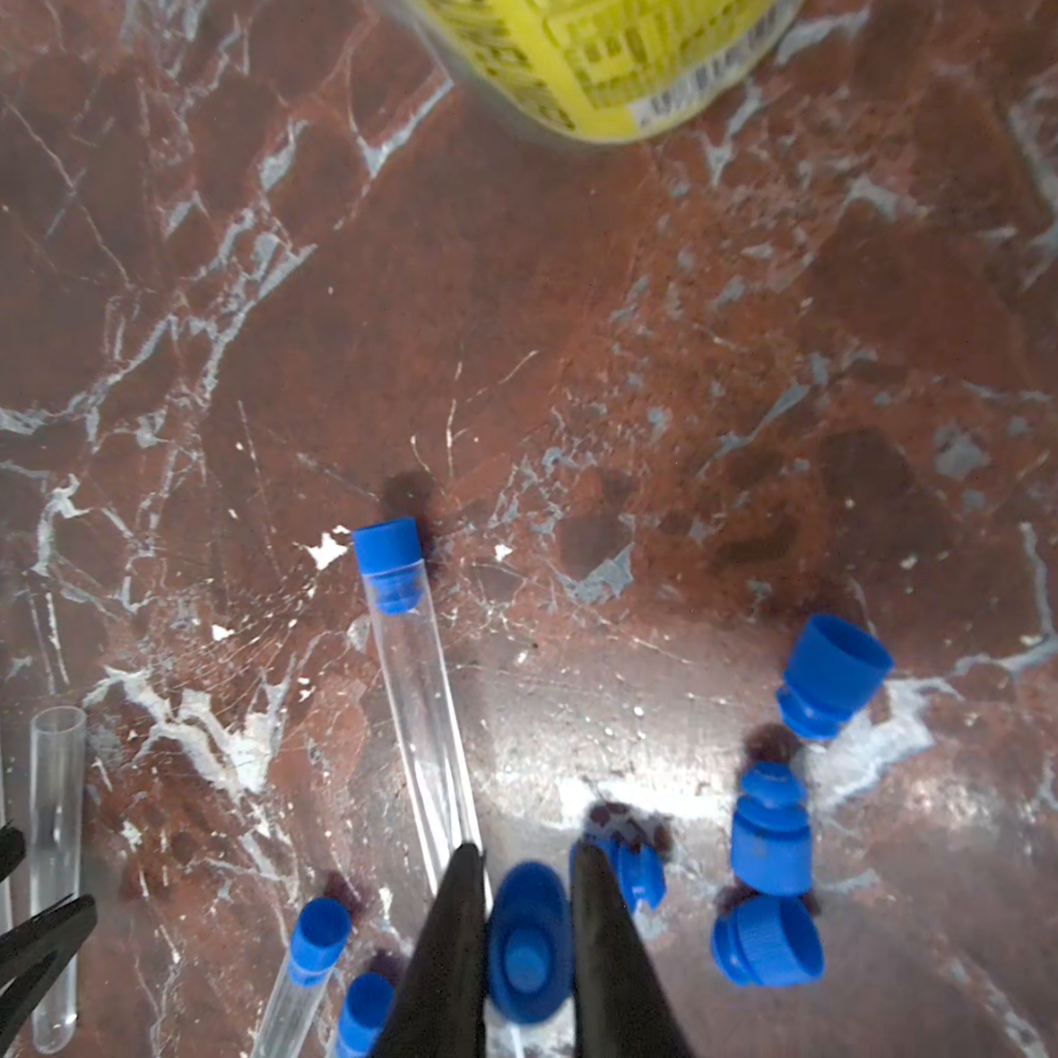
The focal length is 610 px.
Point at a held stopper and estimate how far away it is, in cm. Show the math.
Pixel: (529, 951)
Edges: (489, 944), (572, 944)
Size in pixels = 572 − 489 = 83 px
Actual size ≈ 1.1 cm
Distance = focal length × actual size / size in pixels = 610 × 1.1 / 83 = 8.1 cm
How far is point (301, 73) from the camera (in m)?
0.143
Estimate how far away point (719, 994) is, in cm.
14.6
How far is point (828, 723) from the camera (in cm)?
11.5
